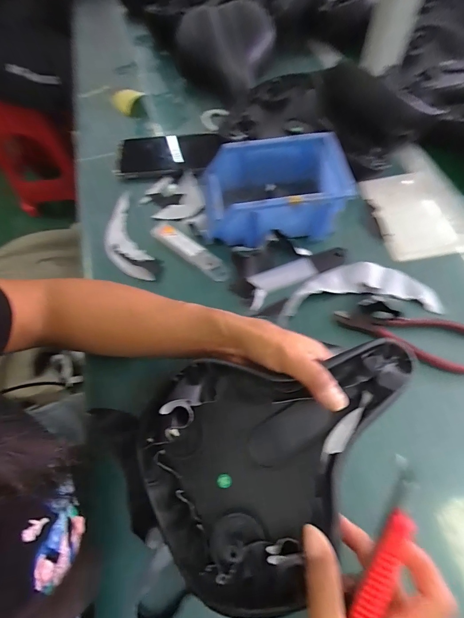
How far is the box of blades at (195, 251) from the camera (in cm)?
42.2
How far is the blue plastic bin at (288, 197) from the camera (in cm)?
42.1
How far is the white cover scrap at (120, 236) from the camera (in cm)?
44.5
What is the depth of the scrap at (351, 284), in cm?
37.8
